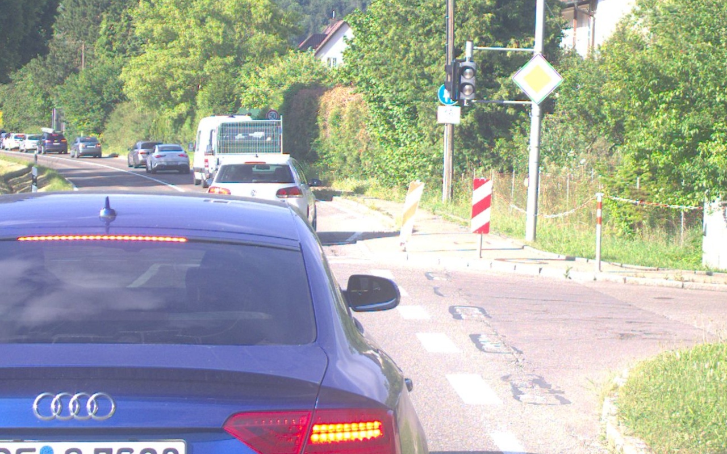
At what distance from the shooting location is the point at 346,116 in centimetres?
7297

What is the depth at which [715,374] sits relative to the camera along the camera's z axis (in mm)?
11838

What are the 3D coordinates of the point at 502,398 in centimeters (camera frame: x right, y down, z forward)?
(88, 108, 1233)

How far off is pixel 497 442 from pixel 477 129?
43294 mm

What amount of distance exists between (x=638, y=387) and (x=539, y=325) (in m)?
5.60

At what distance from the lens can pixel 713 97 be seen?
92.9 ft

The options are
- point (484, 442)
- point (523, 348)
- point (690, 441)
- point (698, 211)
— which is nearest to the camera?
point (690, 441)

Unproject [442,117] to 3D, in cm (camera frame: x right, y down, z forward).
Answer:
(220, -303, 5399)

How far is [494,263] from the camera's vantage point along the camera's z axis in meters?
26.5

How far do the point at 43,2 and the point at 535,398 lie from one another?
63.0m

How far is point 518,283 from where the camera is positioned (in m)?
23.7

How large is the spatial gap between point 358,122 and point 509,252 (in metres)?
44.1

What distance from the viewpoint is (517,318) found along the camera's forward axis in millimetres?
18445

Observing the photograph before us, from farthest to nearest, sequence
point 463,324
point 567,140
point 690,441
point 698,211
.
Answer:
point 567,140, point 698,211, point 463,324, point 690,441

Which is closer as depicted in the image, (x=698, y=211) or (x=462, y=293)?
(x=462, y=293)

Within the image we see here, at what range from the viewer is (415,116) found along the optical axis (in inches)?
2299

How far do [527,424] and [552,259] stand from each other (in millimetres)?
15843

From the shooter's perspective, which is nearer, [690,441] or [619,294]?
[690,441]

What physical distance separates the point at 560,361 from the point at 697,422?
4287 millimetres

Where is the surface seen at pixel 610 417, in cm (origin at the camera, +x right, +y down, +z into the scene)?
(146, 113, 1156)

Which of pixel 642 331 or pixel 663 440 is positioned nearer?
pixel 663 440

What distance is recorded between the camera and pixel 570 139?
45.1 metres

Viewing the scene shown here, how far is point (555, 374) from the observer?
13821 millimetres
